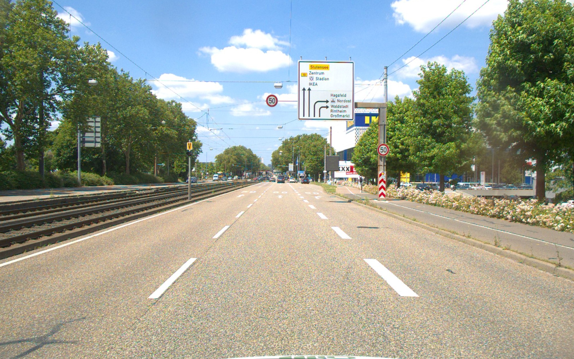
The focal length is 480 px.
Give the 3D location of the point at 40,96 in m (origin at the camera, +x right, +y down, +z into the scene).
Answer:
(-21.08, -6.44, 40.56)

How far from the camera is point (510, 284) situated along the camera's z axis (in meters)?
7.38

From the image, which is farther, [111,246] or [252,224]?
[252,224]

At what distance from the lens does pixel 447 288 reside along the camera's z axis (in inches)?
282

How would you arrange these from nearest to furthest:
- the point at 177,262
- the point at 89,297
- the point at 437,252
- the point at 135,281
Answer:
the point at 89,297 < the point at 135,281 < the point at 177,262 < the point at 437,252

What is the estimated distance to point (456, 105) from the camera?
27.8 m

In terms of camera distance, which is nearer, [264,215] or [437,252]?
[437,252]

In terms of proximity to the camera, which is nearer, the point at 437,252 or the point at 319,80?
the point at 437,252

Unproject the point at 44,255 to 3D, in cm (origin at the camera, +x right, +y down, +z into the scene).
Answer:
(-481, 146, 937)

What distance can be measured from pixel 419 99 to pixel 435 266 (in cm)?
2087

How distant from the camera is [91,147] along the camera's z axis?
56943 millimetres

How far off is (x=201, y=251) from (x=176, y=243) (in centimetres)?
142

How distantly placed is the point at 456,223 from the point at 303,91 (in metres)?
15.9

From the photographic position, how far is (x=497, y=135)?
55.9 ft

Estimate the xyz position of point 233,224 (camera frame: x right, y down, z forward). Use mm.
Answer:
(-1884, 1479, 15766)

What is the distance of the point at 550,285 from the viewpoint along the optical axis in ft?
24.3

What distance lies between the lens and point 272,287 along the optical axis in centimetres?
693

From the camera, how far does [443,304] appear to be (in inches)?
242

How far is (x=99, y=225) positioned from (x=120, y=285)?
9535mm

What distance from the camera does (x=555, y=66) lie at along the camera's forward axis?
54.5ft

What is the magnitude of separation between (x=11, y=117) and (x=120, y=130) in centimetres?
2638

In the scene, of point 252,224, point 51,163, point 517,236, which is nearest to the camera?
point 517,236

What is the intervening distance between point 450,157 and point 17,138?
37.7m
